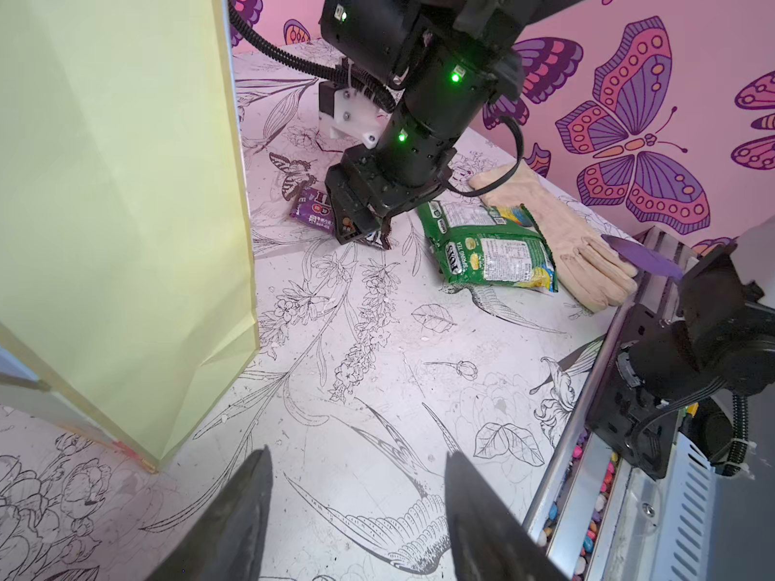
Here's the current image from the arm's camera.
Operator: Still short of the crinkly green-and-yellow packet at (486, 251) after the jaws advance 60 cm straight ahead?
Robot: No.
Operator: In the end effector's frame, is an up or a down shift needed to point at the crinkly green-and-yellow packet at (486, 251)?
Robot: Down.
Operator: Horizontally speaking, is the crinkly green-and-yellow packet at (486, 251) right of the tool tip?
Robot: Yes.
